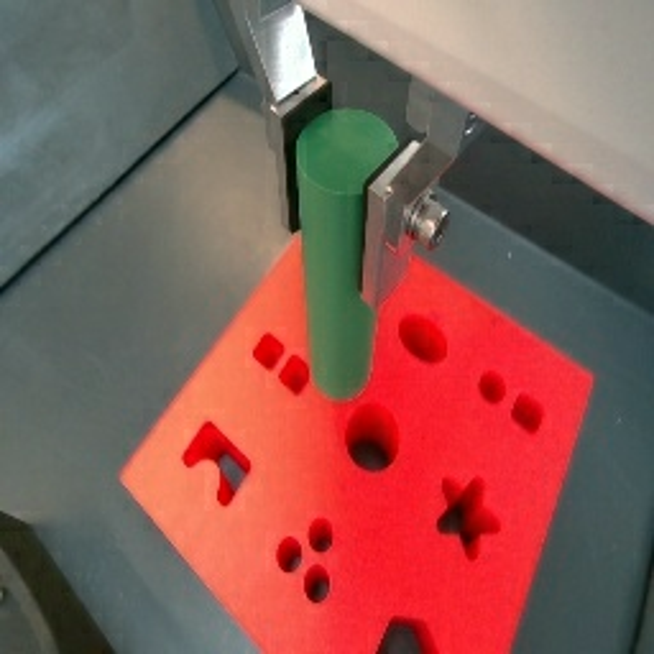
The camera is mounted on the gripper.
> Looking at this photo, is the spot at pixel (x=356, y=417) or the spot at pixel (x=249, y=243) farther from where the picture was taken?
spot at pixel (x=249, y=243)
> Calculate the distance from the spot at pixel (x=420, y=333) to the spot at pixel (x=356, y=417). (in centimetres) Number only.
7.5
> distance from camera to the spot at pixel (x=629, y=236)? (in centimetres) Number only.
32.3
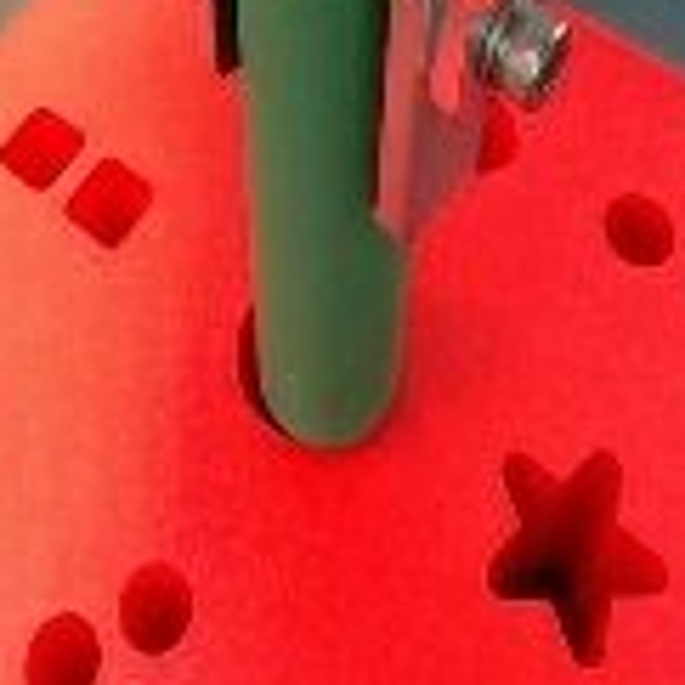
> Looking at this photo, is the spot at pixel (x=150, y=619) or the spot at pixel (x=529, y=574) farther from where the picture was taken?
spot at pixel (x=529, y=574)
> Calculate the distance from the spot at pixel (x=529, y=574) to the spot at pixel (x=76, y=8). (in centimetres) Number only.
17.3
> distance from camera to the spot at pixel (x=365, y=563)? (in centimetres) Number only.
18.8
